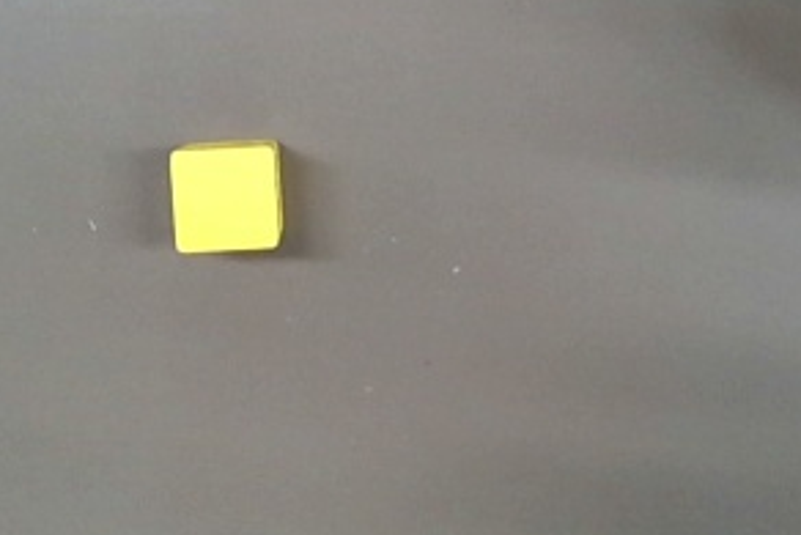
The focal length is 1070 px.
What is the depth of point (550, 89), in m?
0.544
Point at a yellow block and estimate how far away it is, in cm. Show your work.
Location: (223, 182)
Endpoints: (224, 142), (229, 252)
Apparent size = sqrt((229 - 224)**2 + (252 - 142)**2) = 110 px
True size ~ 5.2 cm
Distance = focal length * true size / apparent size = 1070 * 5.2 / 110 = 50.6 cm
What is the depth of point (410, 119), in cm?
54.8
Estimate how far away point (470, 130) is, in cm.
54.8
